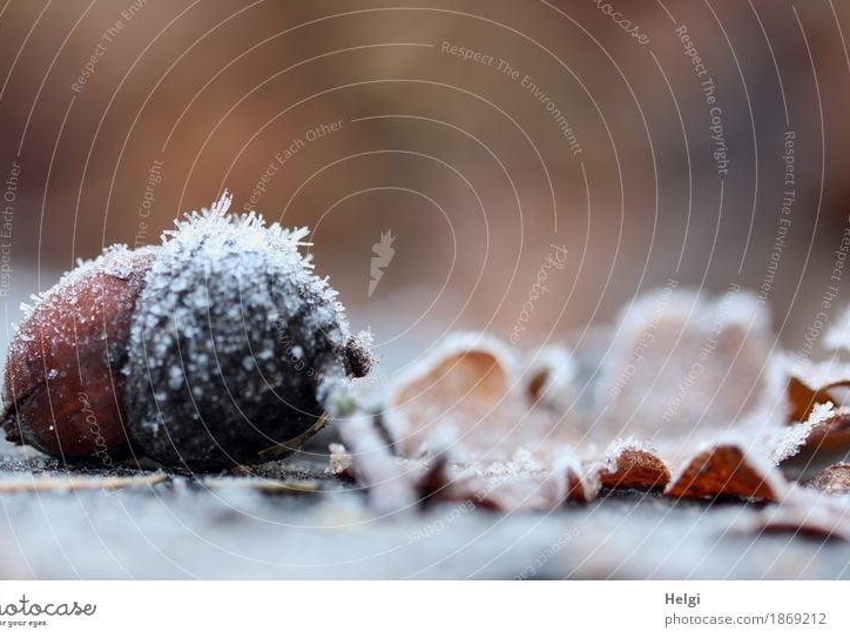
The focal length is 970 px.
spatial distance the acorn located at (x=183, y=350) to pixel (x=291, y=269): 9 mm
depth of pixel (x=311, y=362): 61 mm
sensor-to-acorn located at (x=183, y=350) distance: 60 mm
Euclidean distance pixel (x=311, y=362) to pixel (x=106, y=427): 14 mm
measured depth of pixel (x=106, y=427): 62 mm
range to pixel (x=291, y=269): 62 mm
